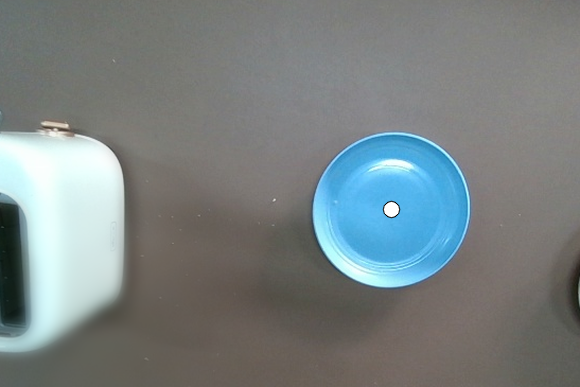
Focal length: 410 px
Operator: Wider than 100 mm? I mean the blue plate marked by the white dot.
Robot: yes
